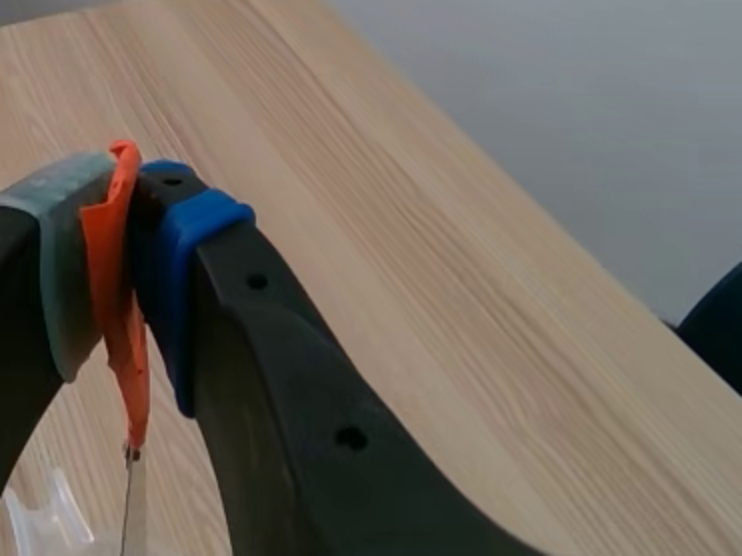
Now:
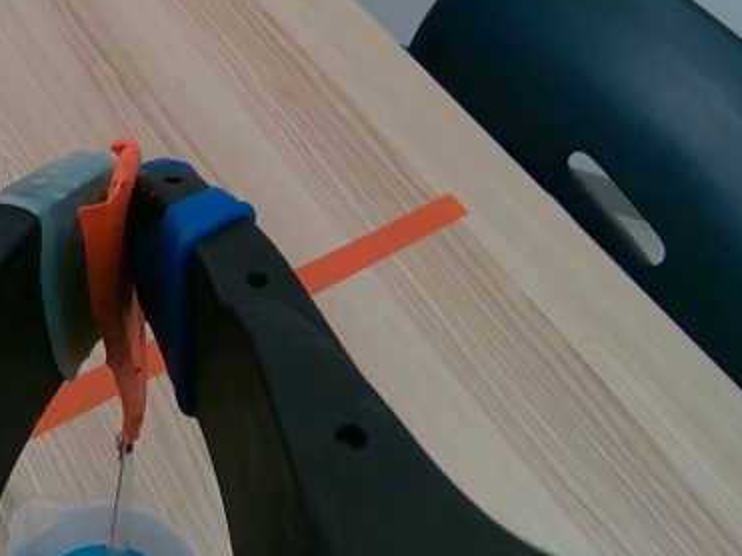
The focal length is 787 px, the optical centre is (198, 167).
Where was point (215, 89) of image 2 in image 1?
[459, 412]
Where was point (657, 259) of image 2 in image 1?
out of view
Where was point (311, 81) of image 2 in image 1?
[584, 404]
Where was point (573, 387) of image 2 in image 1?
out of view
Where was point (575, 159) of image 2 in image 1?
out of view
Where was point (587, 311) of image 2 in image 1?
out of view
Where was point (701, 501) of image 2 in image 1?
out of view
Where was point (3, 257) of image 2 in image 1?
on the gripper
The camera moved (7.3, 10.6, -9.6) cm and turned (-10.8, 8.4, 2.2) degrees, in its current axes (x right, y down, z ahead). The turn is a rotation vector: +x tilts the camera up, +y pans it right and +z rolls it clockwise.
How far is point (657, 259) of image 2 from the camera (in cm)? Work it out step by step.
Match in image 1: out of view, so can't triangulate
Estimated depth ≈ 61.0 cm
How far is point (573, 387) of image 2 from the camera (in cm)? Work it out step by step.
Match in image 1: out of view, so can't triangulate
Estimated depth ≈ 46.0 cm
